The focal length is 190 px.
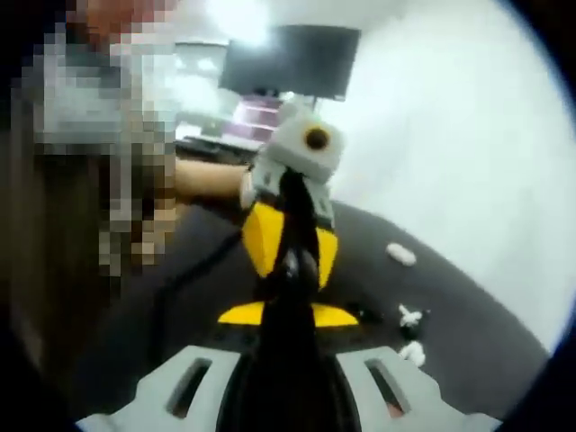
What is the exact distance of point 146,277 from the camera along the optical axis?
0.105 m

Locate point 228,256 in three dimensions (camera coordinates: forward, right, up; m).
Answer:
(0.173, -0.057, -0.037)

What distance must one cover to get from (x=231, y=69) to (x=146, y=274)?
107.9cm

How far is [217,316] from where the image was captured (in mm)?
103

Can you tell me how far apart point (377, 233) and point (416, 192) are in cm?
35.5

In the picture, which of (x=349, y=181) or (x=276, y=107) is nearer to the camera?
(x=276, y=107)

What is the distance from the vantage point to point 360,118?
106.4 cm

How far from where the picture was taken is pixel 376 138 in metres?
0.902

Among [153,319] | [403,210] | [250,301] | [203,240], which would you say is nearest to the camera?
[153,319]

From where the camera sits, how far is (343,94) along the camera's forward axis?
565mm

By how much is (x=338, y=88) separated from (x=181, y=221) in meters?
0.679

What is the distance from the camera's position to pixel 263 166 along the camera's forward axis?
0.583ft

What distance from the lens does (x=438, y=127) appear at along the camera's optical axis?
50.5cm

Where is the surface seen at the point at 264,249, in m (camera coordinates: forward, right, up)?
(0.109, -0.014, -0.019)

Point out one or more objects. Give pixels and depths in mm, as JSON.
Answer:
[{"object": "dark monitor", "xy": [292, 58], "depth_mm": 608}, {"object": "white oval case", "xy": [401, 255], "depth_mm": 297}]

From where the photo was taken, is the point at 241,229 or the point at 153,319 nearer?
the point at 153,319

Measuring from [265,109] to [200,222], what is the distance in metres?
0.741

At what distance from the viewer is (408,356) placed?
90mm
